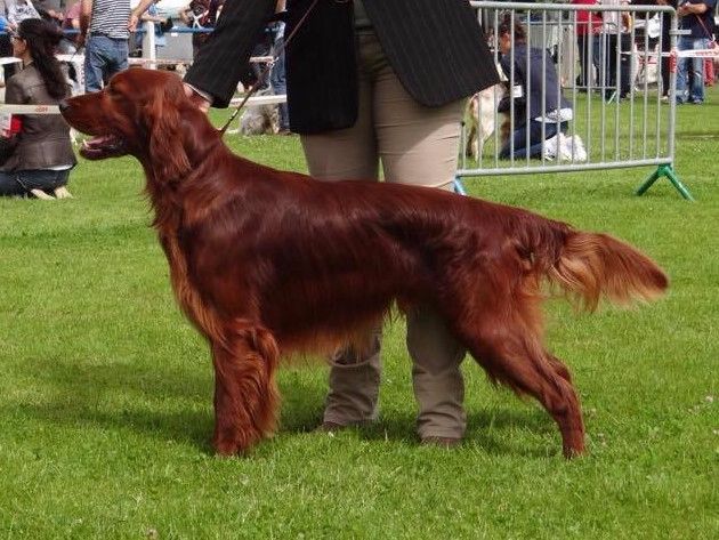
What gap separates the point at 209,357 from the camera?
5988mm

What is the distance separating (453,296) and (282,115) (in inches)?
509

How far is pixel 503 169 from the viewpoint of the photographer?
9680mm

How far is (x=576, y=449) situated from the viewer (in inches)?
171

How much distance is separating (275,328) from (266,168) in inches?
20.7

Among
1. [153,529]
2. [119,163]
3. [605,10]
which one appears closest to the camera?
[153,529]

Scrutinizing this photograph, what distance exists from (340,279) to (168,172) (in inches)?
25.4

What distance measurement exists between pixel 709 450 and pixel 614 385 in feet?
3.30

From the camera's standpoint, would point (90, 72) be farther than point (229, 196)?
Yes

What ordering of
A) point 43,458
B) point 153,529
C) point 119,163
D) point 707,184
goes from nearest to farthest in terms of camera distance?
point 153,529 → point 43,458 → point 707,184 → point 119,163

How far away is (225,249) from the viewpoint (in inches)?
167

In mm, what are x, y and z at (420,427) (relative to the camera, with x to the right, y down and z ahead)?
(213, 549, 4668)

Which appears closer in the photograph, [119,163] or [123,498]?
[123,498]

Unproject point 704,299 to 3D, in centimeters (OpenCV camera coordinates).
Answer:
(175, 15, 680)

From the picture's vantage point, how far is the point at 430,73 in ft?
14.5

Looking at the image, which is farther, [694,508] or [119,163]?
[119,163]

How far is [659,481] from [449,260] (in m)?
0.93

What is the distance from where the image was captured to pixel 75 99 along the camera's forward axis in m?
4.27

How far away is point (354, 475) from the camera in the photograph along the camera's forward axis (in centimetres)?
422

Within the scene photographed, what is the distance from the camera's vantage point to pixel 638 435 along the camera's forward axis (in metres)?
4.62

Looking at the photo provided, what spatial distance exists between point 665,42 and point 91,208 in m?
12.6

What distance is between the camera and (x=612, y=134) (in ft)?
50.4

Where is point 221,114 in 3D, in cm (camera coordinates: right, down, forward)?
(-201, -227, 1959)
